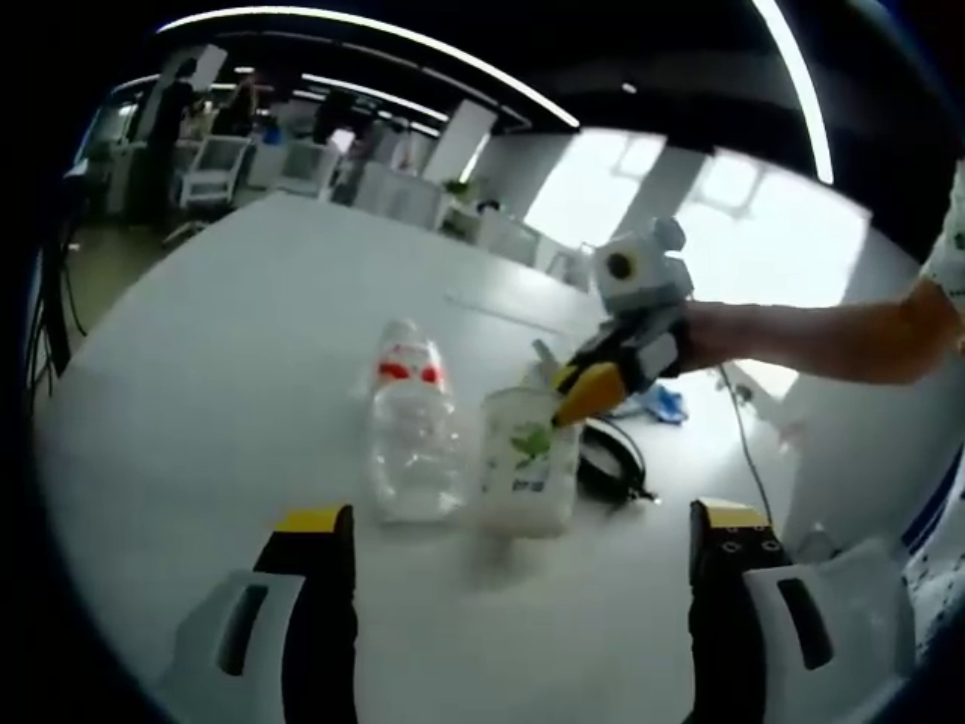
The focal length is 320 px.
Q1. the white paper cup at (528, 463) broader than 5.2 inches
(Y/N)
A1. N

